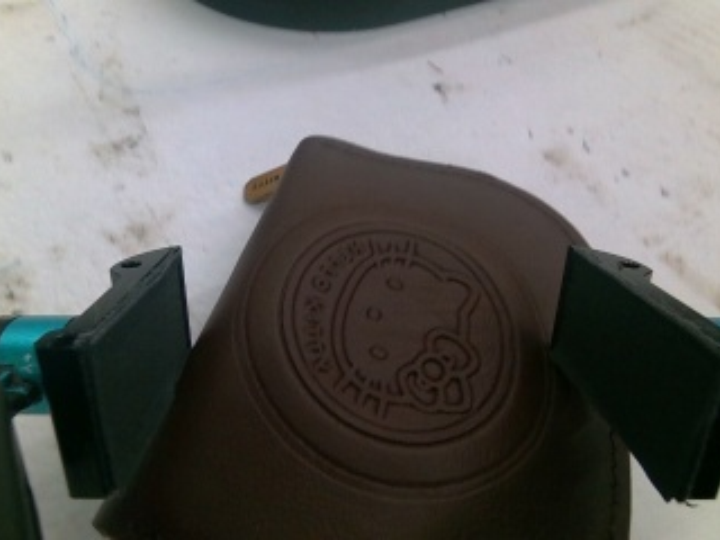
Give the 3D distance separating the point at (667, 273) and the brown leather pouch seen at (381, 361).
Answer:
11 centimeters
